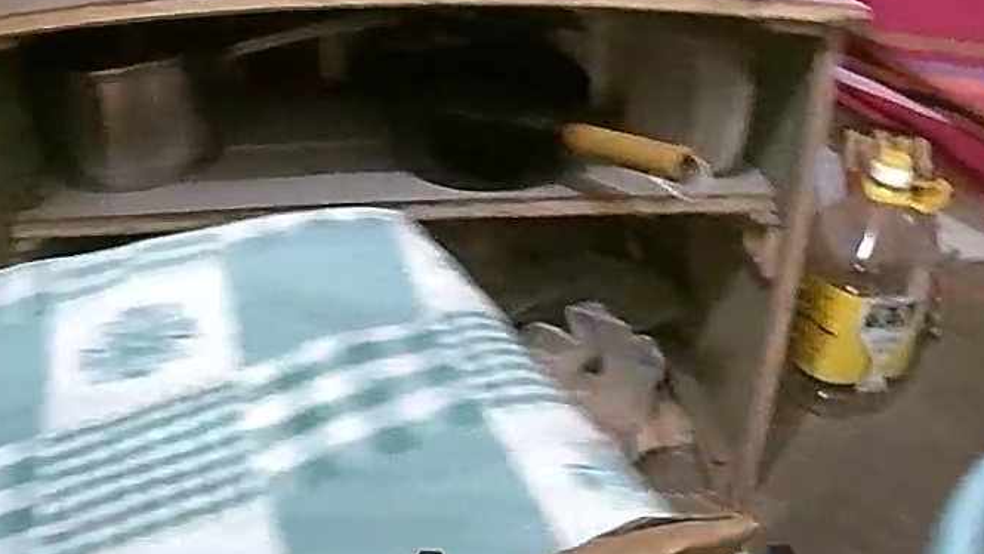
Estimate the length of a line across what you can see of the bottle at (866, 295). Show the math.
Actual span: about 34.6 cm
Edges: (844, 408), (898, 137)
Span in pixels = sqrt((898 - 844)^2 + (408 - 137)^2) = 276 px
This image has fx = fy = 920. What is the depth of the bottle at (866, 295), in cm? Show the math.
Depth = focal length * actual span / span in pixels = 920 * 34.6 / 276 = 115.3 cm
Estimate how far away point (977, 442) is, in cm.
113.0
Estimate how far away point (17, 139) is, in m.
0.675
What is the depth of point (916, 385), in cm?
122.4
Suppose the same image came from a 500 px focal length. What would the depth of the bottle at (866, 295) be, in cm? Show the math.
Depth = focal length * actual span / span in pixels = 500 * 34.6 / 276 = 62.7 cm
